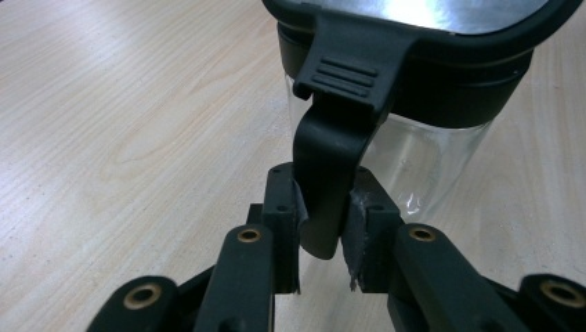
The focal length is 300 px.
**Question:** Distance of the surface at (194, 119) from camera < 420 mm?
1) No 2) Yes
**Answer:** 2

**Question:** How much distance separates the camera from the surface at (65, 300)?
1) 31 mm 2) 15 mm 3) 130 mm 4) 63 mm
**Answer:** 3

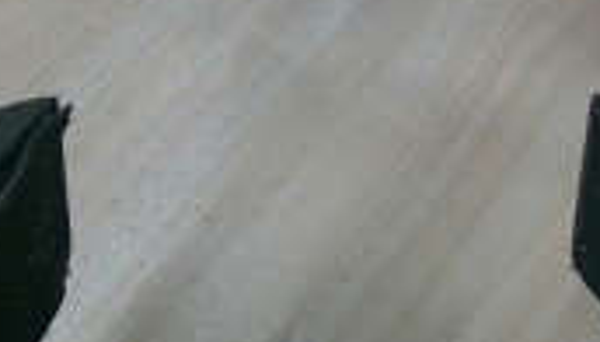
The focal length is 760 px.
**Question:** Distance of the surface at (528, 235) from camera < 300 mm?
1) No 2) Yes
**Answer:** 2

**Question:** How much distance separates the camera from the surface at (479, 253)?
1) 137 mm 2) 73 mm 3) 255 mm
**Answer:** 1

